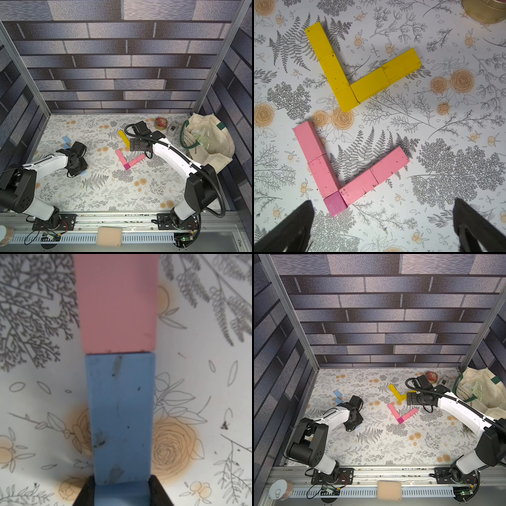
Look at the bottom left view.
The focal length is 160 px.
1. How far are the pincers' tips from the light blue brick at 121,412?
51 mm
